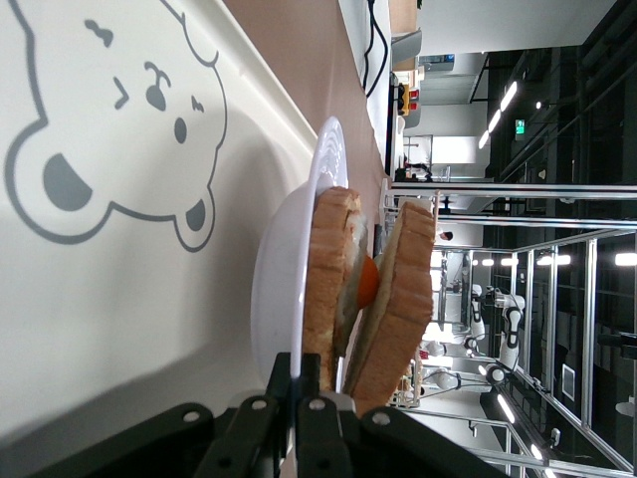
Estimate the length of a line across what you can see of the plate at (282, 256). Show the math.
True size ≈ 12.4 cm
Opposite edges: (262, 377), (328, 120)
Apparent size = √((328 - 262)² + (377 - 120)²) = 265 px
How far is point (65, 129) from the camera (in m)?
0.110
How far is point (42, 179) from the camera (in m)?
0.103
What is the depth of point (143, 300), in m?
0.145
